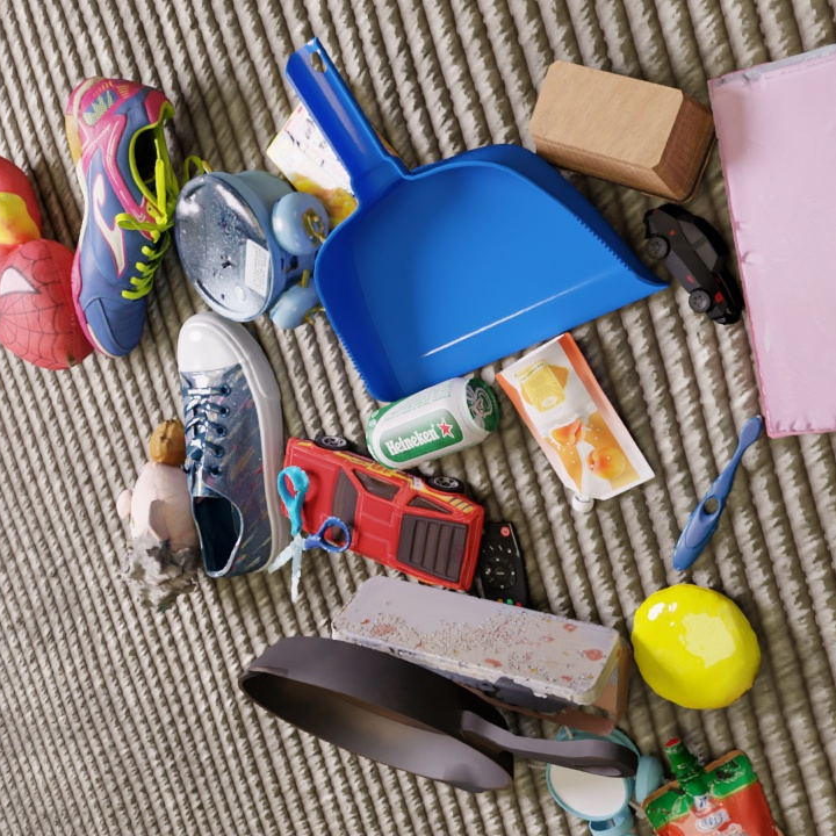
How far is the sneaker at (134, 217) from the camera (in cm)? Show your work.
Edges: (118, 78), (129, 353)
Actual span parallel to the image plane ≈ 22.8 cm
Span in pixels = √((129 − 118)² + (353 − 78)²) = 275 px
Focal length ≈ 1070 px
Depth = focal length × actual span / span in pixels = 1070 × 22.8 / 275 = 88.7 cm
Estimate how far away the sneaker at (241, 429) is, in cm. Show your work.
Edges: (221, 315), (238, 576)
Actual span parallel to the image plane ≈ 22.4 cm
Span in pixels = √((238 − 221)² + (576 − 315)²) = 262 px
Depth = focal length × actual span / span in pixels = 1070 × 22.4 / 262 = 91.5 cm
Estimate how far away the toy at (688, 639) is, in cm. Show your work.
Edges: (632, 646), (759, 646)
Actual span parallel to the image plane ≈ 9.1 cm
Span in pixels = 759 − 632 = 127 px
Depth = focal length × actual span / span in pixels = 1070 × 9.1 / 127 = 76.7 cm
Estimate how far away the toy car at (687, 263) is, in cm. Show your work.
Edges: (651, 209), (739, 319)
Actual span parallel to the image plane ≈ 9.1 cm
Span in pixels = √((739 − 651)² + (319 − 209)²) = 141 px
Depth = focal length × actual span / span in pixels = 1070 × 9.1 / 141 = 69.1 cm
